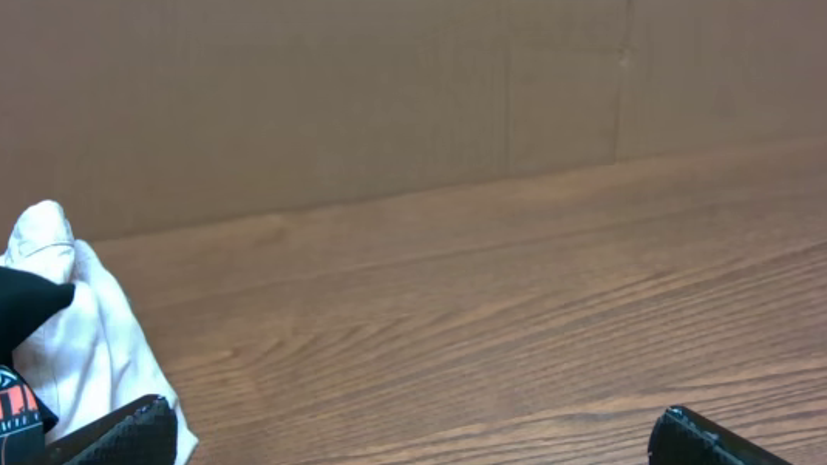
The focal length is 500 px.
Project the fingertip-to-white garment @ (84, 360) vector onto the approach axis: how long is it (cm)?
17

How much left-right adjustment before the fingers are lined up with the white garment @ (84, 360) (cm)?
20 to the left

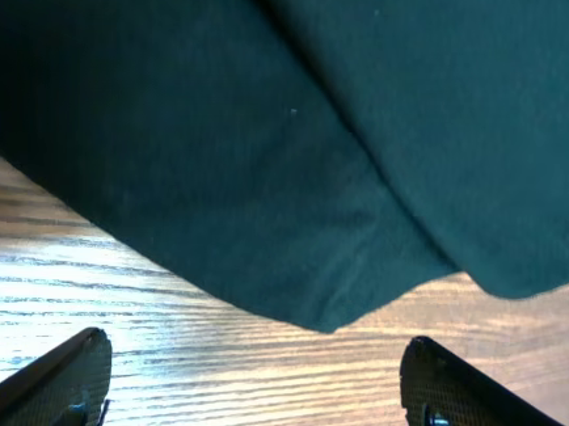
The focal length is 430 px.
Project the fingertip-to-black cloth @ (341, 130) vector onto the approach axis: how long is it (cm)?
6

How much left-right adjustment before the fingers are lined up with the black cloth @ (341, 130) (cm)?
3 to the right

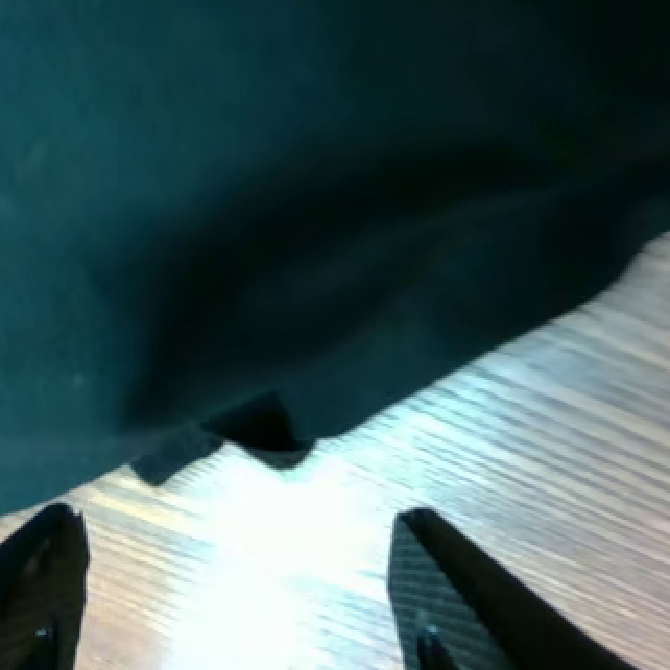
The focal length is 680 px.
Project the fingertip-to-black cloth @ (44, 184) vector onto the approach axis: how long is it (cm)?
7

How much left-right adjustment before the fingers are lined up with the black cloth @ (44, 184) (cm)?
4 to the left

